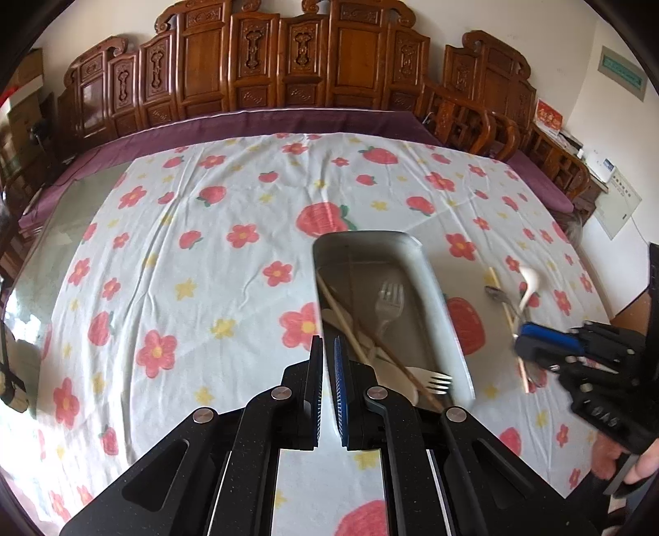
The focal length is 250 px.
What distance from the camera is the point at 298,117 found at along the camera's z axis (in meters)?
0.83

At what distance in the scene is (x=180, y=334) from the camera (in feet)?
0.77

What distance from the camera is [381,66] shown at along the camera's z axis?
0.82 m

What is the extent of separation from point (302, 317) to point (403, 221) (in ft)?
0.70

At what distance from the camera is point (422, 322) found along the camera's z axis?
0.27 metres

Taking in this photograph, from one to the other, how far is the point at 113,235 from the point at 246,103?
0.93 m

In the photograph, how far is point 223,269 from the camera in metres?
0.29

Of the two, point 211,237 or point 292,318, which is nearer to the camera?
point 292,318

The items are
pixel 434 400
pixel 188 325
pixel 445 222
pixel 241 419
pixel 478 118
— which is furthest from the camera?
pixel 478 118

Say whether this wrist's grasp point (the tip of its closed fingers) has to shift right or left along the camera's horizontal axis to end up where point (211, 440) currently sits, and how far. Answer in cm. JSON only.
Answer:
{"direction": "left", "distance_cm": 3.3}

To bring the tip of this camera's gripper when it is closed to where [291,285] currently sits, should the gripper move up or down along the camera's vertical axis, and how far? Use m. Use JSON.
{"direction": "up", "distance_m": 0.030}

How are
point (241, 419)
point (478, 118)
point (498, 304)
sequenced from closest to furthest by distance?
point (241, 419)
point (498, 304)
point (478, 118)

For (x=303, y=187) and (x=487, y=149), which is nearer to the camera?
(x=303, y=187)

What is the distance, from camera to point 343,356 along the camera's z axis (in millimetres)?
100

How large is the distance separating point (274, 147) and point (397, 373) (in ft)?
1.53

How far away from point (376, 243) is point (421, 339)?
0.12m

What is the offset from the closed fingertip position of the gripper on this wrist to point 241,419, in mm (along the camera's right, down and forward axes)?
(-26, 7, -66)

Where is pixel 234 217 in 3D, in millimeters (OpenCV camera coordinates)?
(-135, -90, 337)

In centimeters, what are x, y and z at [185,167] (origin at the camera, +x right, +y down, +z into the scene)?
(-28.7, -22.6, 41.2)

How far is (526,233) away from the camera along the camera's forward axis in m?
0.40

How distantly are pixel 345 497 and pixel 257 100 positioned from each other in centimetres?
127.6

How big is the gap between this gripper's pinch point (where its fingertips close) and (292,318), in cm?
13.5

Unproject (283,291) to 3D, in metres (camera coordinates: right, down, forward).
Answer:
(-0.051, 0.012, 0.278)

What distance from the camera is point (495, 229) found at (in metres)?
0.38

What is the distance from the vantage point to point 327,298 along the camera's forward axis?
0.831 ft

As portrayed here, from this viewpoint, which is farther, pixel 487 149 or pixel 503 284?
pixel 487 149

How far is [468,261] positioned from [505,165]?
54.8 cm
